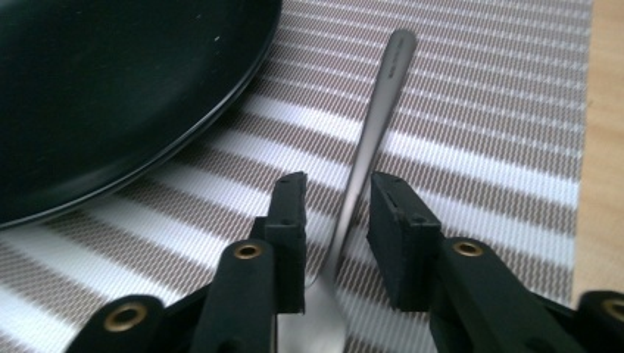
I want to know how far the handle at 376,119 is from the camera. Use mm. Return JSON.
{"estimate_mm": 133}
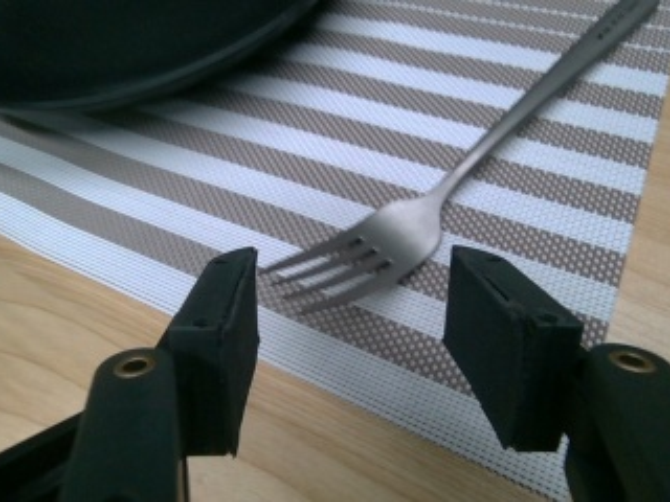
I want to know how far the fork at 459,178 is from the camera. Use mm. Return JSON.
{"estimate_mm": 152}
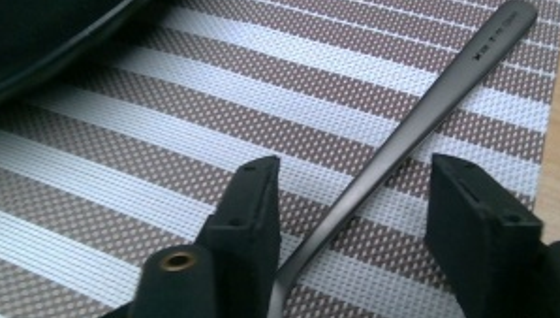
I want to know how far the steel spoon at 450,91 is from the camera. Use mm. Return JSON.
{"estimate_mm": 122}
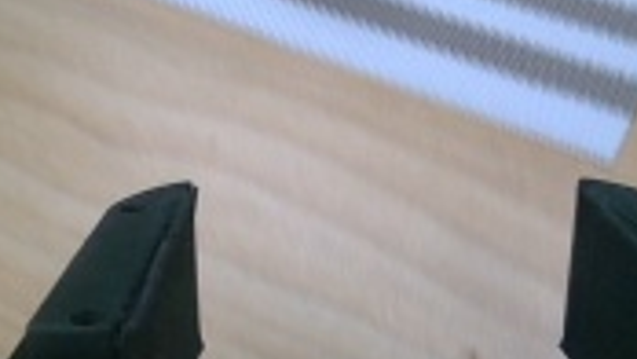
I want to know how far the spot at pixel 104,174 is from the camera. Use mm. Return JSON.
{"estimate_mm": 181}
